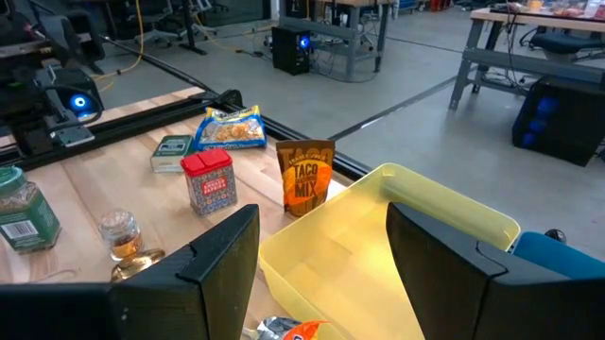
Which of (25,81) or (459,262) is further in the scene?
(25,81)

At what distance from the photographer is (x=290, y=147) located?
0.399 metres

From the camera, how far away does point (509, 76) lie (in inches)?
111.87

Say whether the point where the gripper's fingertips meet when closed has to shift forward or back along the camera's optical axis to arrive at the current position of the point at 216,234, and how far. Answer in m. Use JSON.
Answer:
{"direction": "back", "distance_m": 0.029}

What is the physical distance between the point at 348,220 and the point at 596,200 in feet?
7.242

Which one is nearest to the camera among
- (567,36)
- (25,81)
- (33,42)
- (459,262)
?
(459,262)

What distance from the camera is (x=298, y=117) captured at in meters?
2.701

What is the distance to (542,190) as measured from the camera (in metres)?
1.902

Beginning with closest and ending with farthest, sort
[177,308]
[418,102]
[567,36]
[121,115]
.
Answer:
[177,308] → [121,115] → [567,36] → [418,102]

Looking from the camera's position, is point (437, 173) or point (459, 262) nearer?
point (459, 262)

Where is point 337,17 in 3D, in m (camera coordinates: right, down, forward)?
(0.417, -1.678, 3.424)

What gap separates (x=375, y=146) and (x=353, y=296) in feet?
6.704

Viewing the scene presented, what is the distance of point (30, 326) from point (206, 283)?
28 mm

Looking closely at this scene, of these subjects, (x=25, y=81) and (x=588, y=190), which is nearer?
(x=25, y=81)

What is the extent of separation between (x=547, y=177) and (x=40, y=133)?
8.466ft

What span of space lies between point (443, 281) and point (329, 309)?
0.290 m

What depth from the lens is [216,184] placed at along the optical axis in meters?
0.439

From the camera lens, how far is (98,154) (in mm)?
594

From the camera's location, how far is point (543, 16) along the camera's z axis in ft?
6.504

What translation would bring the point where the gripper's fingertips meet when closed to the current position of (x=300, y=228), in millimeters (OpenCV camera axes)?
(-11, 53, 253)

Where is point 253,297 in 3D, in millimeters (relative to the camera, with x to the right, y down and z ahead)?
(-53, 148, 347)

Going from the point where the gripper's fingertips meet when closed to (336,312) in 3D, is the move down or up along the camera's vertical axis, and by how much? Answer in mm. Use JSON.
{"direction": "down", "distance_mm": 140}

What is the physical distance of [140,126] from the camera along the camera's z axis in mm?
663

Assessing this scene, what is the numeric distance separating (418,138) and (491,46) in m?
1.070

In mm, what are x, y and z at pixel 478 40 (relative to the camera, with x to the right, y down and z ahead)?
(1481, -1060, 2535)

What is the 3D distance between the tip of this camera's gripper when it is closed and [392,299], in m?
0.288

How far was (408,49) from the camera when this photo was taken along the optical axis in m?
4.575
